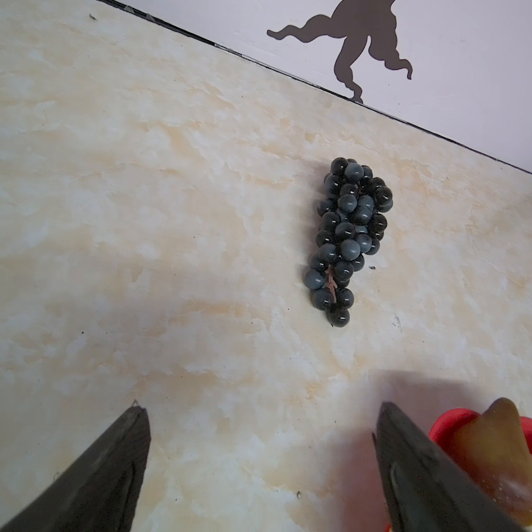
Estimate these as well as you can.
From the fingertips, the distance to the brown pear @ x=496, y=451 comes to 18.9 centimeters.
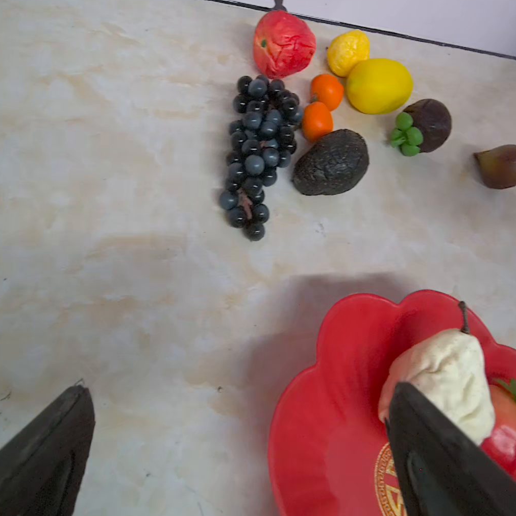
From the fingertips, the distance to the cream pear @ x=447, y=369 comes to 20.8 centimeters.
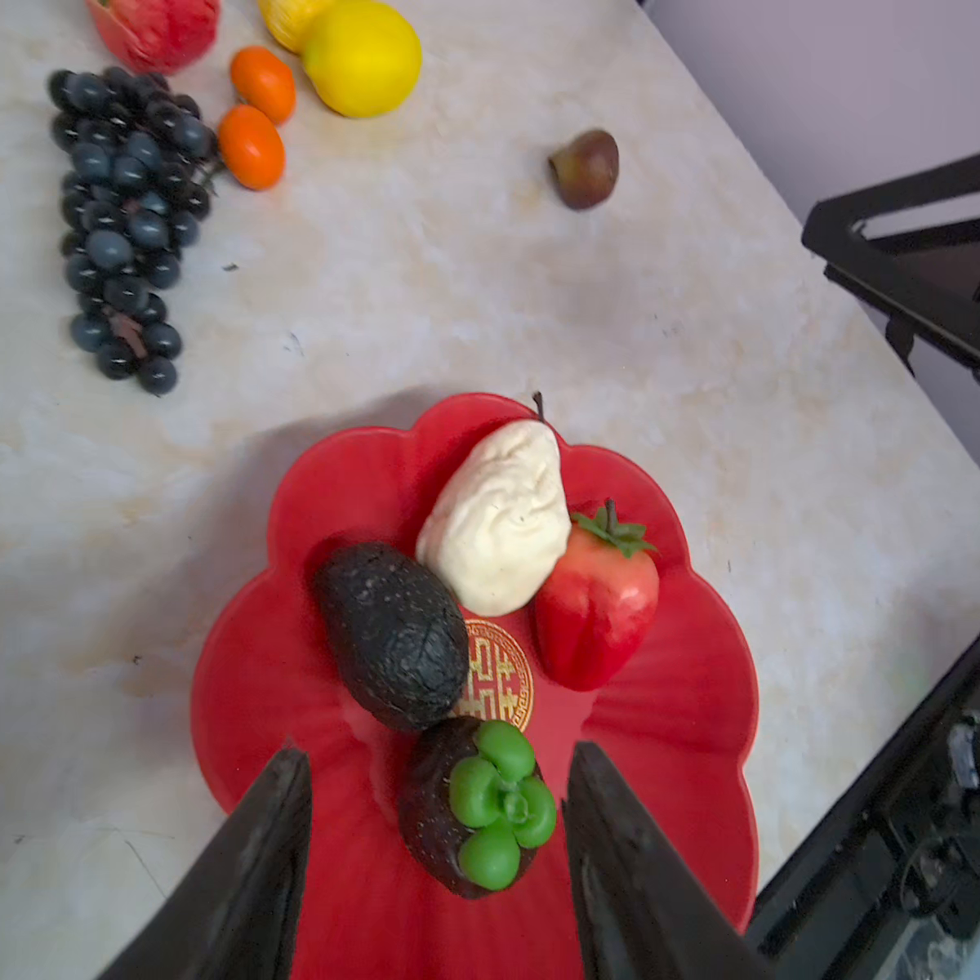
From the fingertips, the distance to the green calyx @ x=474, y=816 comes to 12.1 centimeters.
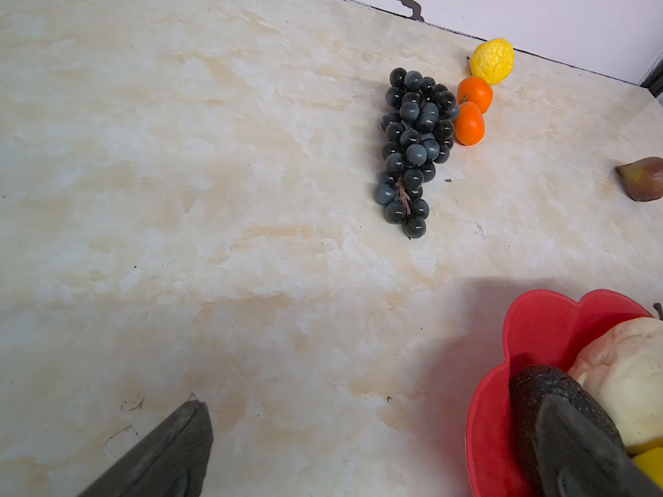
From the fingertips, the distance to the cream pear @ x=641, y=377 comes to 21.9 centimeters.
